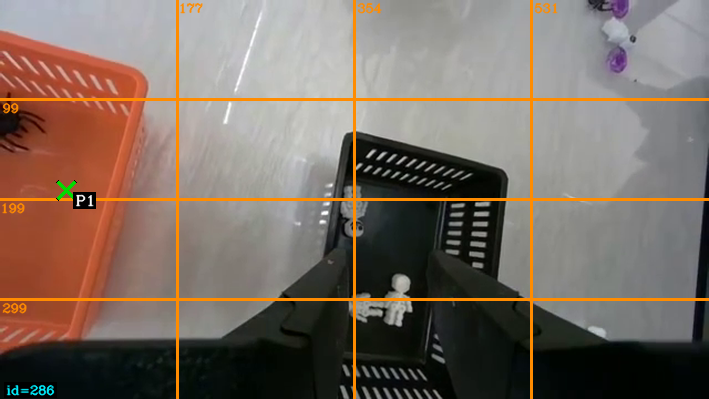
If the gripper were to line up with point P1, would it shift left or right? left
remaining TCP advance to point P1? 99mm
